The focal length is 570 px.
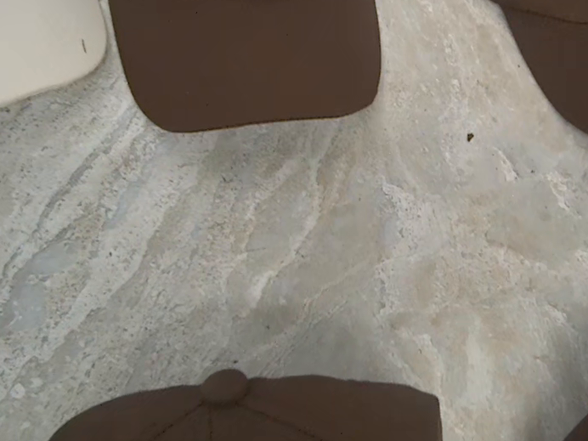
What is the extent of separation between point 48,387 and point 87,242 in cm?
6.7

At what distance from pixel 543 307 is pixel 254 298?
16.4cm

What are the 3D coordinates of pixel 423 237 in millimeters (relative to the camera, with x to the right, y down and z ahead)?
(77, 10, 331)

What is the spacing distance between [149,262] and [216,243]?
3.4cm

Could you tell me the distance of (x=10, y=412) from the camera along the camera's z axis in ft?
1.004

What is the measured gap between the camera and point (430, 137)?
0.354 m

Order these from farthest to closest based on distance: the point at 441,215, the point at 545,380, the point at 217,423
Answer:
the point at 441,215 → the point at 545,380 → the point at 217,423

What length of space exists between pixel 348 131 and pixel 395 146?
0.099 feet

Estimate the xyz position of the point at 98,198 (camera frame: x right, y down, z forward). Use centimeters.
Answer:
(-9.9, -1.2, 34.1)

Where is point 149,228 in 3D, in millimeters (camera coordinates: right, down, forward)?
(-72, 3, 335)

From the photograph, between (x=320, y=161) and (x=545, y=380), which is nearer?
(x=545, y=380)

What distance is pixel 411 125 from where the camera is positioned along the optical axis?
35.6cm

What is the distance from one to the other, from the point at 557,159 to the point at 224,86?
212 millimetres

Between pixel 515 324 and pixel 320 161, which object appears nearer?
pixel 515 324

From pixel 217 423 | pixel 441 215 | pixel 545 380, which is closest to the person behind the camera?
pixel 217 423

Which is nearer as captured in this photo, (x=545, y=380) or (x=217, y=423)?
(x=217, y=423)

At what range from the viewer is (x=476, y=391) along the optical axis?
0.302 m

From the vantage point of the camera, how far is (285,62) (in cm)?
33.0

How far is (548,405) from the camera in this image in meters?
0.298

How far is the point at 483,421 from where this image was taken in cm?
29.7

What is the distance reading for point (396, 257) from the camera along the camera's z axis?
12.87 inches

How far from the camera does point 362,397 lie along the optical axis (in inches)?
8.67

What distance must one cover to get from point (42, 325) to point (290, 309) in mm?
117
